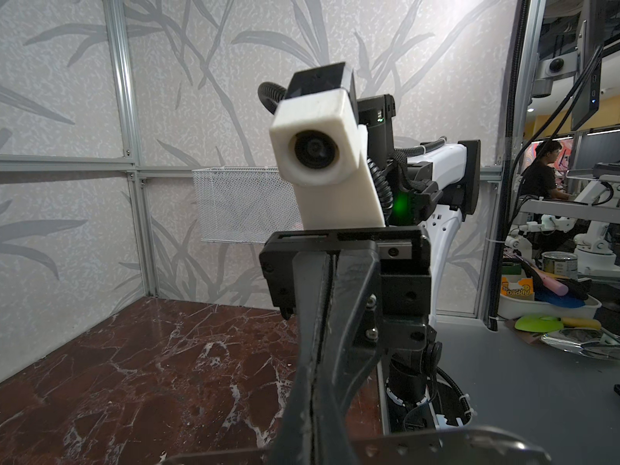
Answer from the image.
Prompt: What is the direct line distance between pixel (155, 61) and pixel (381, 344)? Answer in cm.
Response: Approx. 91.9 centimetres.

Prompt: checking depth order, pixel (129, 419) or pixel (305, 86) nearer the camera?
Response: Pixel (305, 86).

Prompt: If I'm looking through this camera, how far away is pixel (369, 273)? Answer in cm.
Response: Approx. 12.8 centimetres.

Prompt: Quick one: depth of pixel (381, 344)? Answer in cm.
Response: Approx. 15.5 centimetres.

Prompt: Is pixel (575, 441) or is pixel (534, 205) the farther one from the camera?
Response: Pixel (534, 205).

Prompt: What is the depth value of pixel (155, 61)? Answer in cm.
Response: Approx. 74.5 centimetres.

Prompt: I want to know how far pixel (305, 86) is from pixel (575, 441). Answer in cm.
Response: Approx. 60.8 centimetres.

